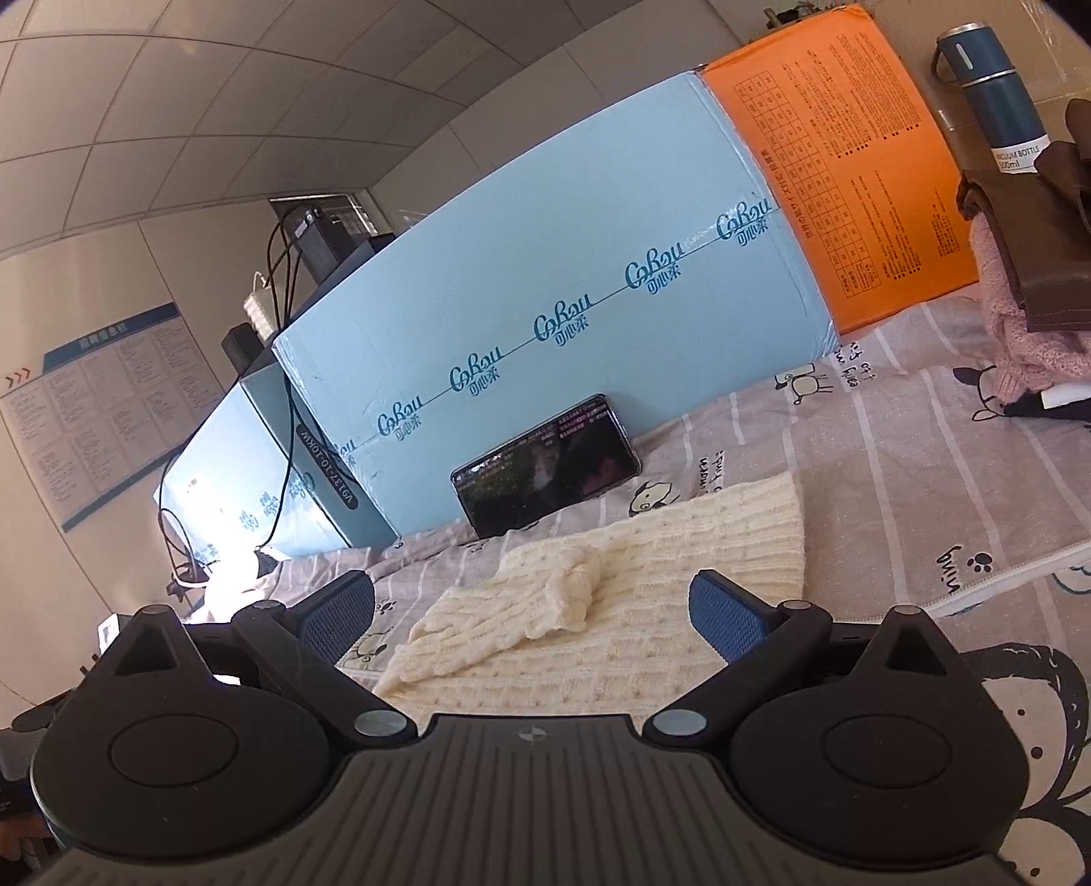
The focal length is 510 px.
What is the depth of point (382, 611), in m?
0.432
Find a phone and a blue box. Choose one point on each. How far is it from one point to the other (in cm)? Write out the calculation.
Phone: at (545, 464), depth: about 43.1 cm
Blue box: at (545, 272), depth: about 39.2 cm
Offset in the image plane: about 15.5 cm
Depth offset = 43.1 - 39.2 = 3.9 cm
Distance = sqrt(offset in the image plane^2 + depth offset^2) = sqrt(15.5^2 + 3.9^2) = 16.0 cm
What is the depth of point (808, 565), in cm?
19.6
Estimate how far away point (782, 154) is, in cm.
35.6
